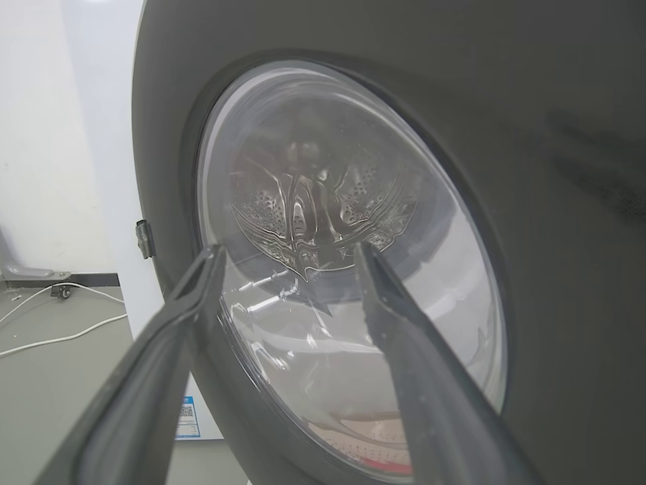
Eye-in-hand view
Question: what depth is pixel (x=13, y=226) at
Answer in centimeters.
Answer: 94.7 cm.

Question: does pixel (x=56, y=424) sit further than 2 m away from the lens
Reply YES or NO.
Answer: NO.

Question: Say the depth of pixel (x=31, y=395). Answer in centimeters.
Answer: 68.9 cm.

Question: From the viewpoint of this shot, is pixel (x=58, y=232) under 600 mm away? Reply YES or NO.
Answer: NO.

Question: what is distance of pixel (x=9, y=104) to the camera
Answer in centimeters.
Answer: 79.3 cm.

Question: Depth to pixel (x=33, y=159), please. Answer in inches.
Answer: 34.1 in.

